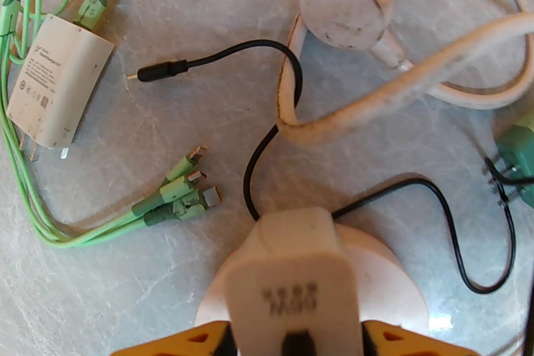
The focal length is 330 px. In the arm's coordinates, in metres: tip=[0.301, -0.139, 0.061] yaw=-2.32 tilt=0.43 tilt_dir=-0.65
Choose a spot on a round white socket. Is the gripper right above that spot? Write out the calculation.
Round white socket: pixel (400, 280)
Spot straight below the gripper: (268, 316)
Error right in the picture ≈ 0.050 m
Error up in the picture ≈ -0.001 m
Picture right, in the arm's axes = (cos(yaw), sin(yaw)) = (cos(-2.32), sin(-2.32)) = (-0.681, -0.732)
Picture up, in the arm's axes = (-sin(yaw), cos(yaw)) = (0.732, -0.681)
Move = error right · picture right + error up · picture up = 0.050 · (-0.681, -0.732) + (-0.001) · (0.732, -0.681) = (-0.035, -0.036) m
Goal = tip + move = (0.301, -0.139) + (-0.035, -0.036) = (0.266, -0.175) m
Length of the move = √((-0.035)² + (-0.036)²) = 0.050 m
Lined up (within 0.02 m)? 0.050 ≥ 0.02, so no
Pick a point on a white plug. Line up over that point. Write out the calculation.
White plug: pixel (289, 275)
Spot straight below the gripper: (268, 316)
Error right in the picture ≈ 0.006 m
Error up in the picture ≈ 0.023 m
Picture right, in the arm's axes = (cos(yaw), sin(yaw)) = (cos(-2.32), sin(-2.32)) = (-0.681, -0.732)
Picture up, in the arm's axes = (-sin(yaw), cos(yaw)) = (0.732, -0.681)
Move = error right · picture right + error up · picture up = 0.006 · (-0.681, -0.732) + 0.023 · (0.732, -0.681) = (0.013, -0.020) m
Goal = tip + move = (0.301, -0.139) + (0.013, -0.020) = (0.314, -0.159) m
Length of the move = √(0.013² + (-0.020)²) = 0.024 m
Lined up before moving (within 0.02 m)? 0.024 ≥ 0.02, so no
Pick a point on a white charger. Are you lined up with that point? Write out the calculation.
White charger: pixel (56, 81)
Spot straight below the gripper: (268, 316)
Error right in the picture ≈ -0.098 m
Error up in the picture ≈ 0.081 m
Picture right, in the arm's axes = (cos(yaw), sin(yaw)) = (cos(-2.32), sin(-2.32)) = (-0.681, -0.732)
Picture up, in the arm's axes = (-sin(yaw), cos(yaw)) = (0.732, -0.681)
Move = error right · picture right + error up · picture up = -0.098 · (-0.681, -0.732) + 0.081 · (0.732, -0.681) = (0.126, 0.017) m
Goal = tip + move = (0.301, -0.139) + (0.126, 0.017) = (0.427, -0.122) m
Length of the move = √(0.126² + 0.017²) = 0.127 m
Lined up (within 0.02 m)? 0.127 ≥ 0.02, so no
